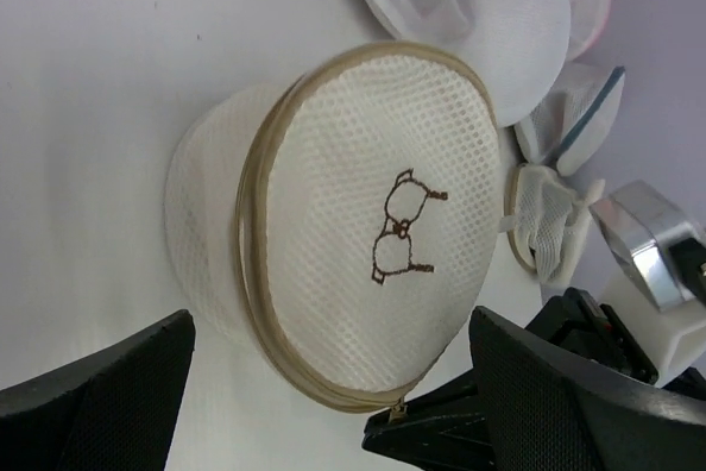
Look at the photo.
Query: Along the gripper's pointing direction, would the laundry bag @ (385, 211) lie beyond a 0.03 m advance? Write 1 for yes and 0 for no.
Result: 1
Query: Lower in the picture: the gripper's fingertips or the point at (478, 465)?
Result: The point at (478, 465) is lower in the picture.
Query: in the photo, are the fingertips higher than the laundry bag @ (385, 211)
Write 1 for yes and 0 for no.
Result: 0.
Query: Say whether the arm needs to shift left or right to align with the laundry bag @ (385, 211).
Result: Compared with the jaws, the laundry bag @ (385, 211) is off to the right.
